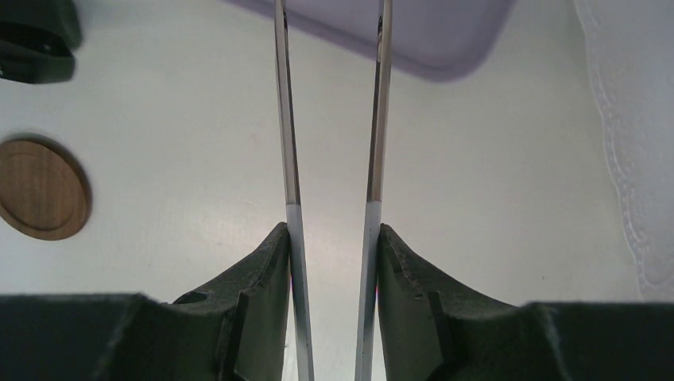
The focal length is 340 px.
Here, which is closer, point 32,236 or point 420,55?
point 420,55

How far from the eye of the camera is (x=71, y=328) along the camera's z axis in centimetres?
3.2

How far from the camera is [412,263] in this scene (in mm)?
99

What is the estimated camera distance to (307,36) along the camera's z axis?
237 mm

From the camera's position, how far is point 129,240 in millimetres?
298

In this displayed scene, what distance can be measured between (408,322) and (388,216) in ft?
0.643

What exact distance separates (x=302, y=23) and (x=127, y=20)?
128mm

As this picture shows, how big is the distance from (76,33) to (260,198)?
17.5cm

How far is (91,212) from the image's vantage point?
0.292 metres

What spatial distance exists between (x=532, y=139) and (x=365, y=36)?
0.140 metres

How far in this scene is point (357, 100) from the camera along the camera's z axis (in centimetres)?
24.7

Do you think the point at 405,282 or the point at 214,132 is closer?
the point at 405,282

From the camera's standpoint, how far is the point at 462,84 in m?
0.238

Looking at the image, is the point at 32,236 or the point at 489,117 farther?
the point at 32,236

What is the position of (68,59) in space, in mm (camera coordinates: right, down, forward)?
(-153, -74, 191)

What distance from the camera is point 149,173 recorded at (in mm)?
277

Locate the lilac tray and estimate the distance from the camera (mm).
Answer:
[430,32], 230 mm

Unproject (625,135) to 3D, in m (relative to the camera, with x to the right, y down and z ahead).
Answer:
(0.199, -0.038, 0.235)
